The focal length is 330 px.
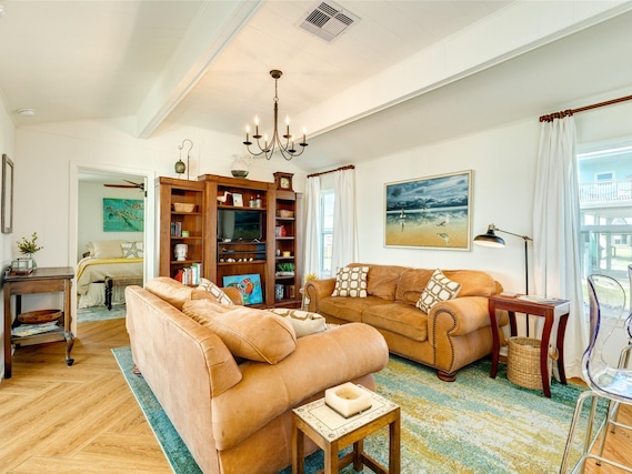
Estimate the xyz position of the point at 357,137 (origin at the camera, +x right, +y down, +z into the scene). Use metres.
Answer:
(0.55, -1.31, 4.27)

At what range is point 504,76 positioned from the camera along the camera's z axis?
2676 mm

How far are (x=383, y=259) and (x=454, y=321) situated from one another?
194cm

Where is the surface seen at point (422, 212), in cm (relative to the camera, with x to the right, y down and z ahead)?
(133, -30, 404)

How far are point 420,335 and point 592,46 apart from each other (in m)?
2.51

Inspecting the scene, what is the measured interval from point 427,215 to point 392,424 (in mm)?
2956

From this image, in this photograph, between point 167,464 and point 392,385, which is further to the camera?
point 392,385

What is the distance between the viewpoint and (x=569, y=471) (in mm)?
1662

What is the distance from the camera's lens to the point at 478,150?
352 centimetres

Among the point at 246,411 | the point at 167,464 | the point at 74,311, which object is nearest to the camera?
the point at 246,411

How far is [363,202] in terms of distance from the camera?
4.85m

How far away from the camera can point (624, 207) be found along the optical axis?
2.66 m

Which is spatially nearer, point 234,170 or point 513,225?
point 513,225

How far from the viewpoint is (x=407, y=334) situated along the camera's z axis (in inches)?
118

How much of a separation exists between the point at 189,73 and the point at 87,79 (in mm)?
1013

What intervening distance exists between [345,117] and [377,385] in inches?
102

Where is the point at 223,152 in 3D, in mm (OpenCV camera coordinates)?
(-1361, -1256, 4918)

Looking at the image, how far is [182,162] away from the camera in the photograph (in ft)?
14.7

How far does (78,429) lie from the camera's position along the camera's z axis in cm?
213

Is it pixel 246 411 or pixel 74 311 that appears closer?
pixel 246 411

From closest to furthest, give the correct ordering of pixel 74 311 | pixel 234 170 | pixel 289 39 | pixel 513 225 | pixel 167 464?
pixel 167 464 → pixel 289 39 → pixel 513 225 → pixel 74 311 → pixel 234 170

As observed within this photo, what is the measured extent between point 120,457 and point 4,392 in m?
1.49

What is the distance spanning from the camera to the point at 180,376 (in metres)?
1.68
